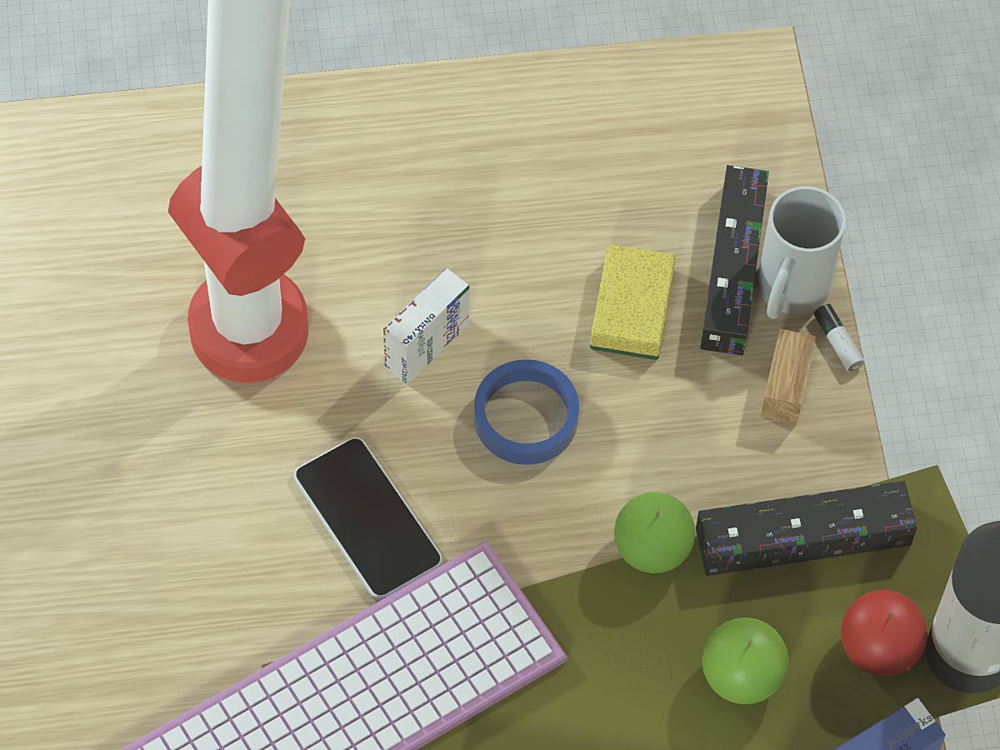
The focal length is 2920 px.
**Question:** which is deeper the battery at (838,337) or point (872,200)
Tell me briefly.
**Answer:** Probably point (872,200).

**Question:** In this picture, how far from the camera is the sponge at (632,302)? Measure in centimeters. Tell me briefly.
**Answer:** Its depth is about 265cm.

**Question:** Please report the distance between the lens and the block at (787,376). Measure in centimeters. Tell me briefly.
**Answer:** Estimated at 261cm.

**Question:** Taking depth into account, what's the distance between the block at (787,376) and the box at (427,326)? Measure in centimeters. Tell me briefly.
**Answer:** Approximately 33cm.

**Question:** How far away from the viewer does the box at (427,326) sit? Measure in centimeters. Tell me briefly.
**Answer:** 259cm from the camera.

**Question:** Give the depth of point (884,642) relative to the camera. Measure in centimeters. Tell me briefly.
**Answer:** 246cm from the camera.

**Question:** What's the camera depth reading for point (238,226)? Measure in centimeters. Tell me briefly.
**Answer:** About 244cm from the camera.

